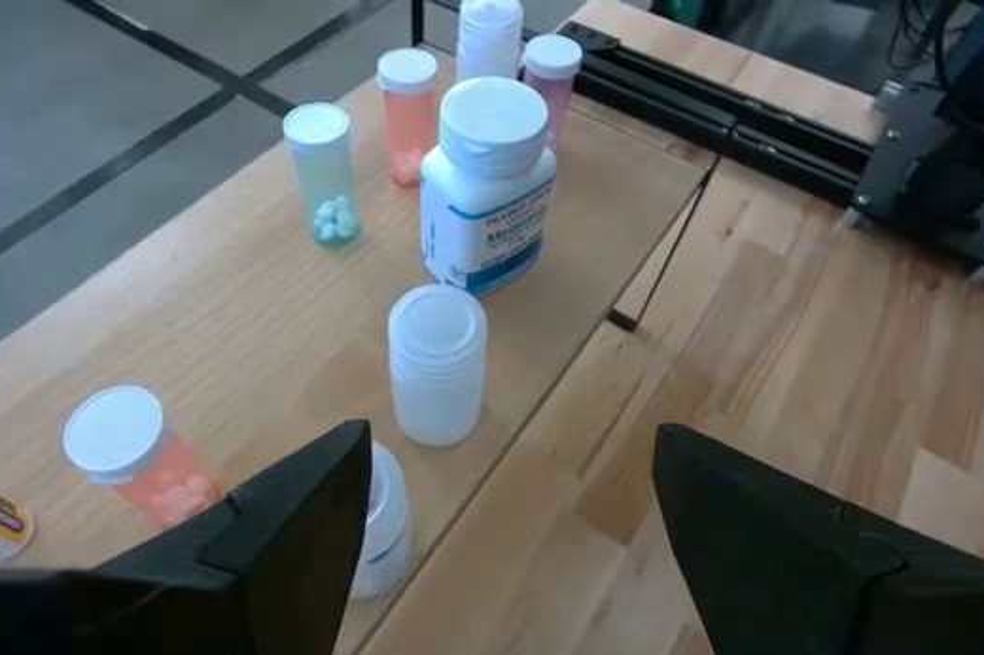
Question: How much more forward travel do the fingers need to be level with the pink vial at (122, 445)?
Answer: 5.1 cm

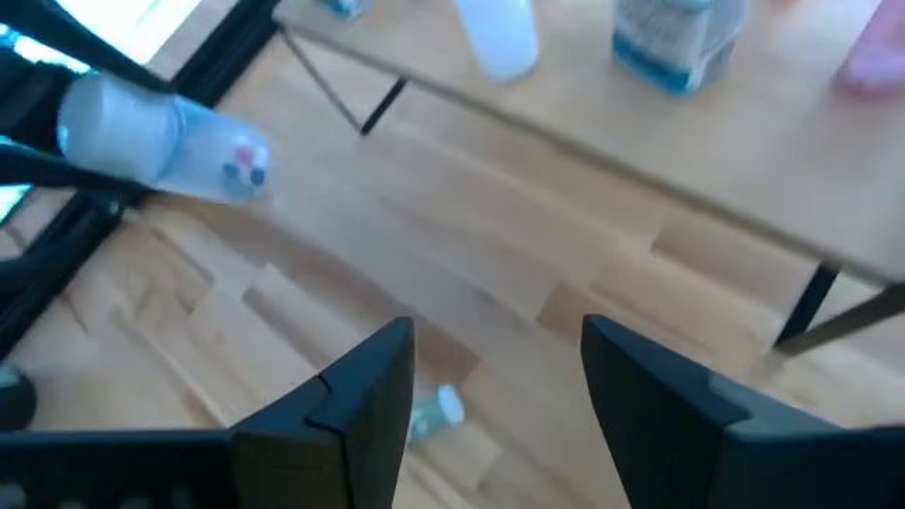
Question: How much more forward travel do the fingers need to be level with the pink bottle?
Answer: 10.4 cm

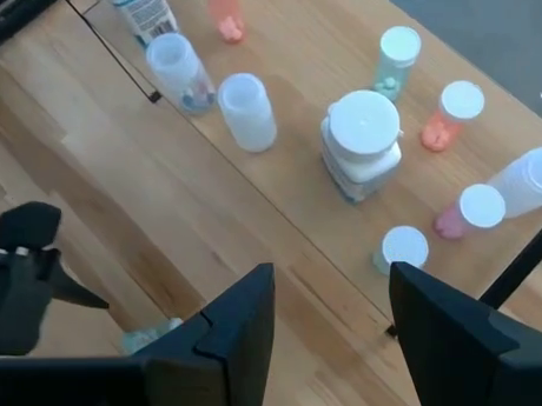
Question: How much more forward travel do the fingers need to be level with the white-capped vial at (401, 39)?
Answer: 17.4 cm

